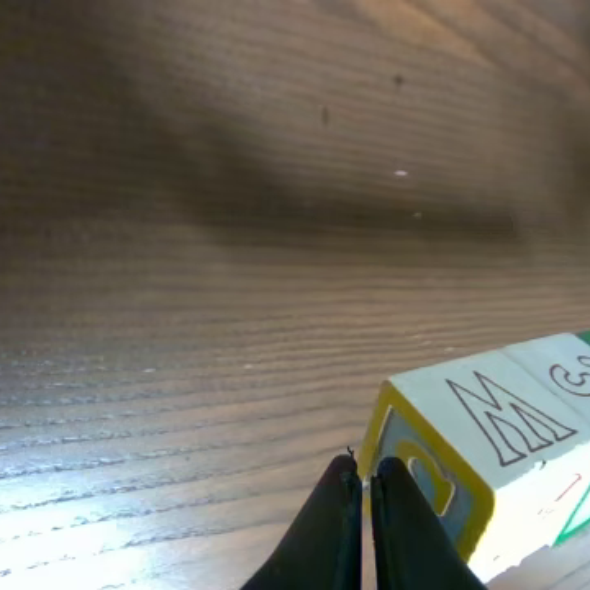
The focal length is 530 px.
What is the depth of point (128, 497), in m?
0.151
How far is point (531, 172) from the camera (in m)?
0.258
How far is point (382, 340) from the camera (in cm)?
20.6
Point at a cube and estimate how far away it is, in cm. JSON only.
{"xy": [499, 449], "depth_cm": 9.3}
